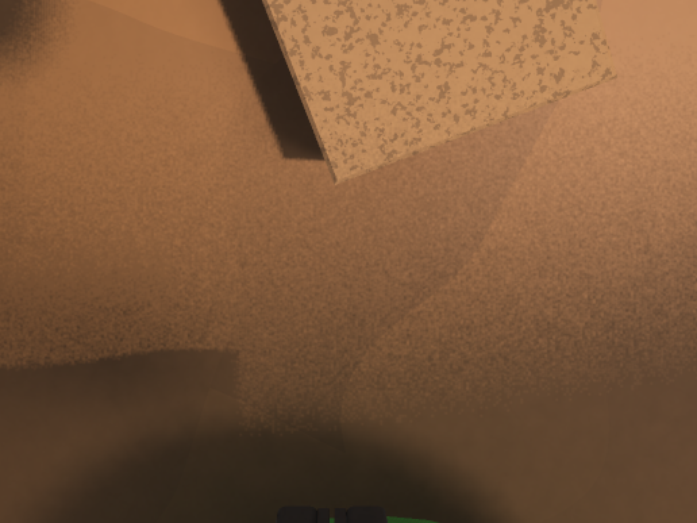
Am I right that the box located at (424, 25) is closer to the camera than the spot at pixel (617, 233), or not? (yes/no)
yes
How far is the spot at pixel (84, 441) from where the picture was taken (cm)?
around 17.1 centimetres
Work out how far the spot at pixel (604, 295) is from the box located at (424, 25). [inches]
around 2.9 inches
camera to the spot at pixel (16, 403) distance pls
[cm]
around 16.8 centimetres
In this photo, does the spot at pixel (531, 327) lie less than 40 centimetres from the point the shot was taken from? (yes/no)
yes
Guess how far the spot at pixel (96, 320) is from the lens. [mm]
around 163 millimetres
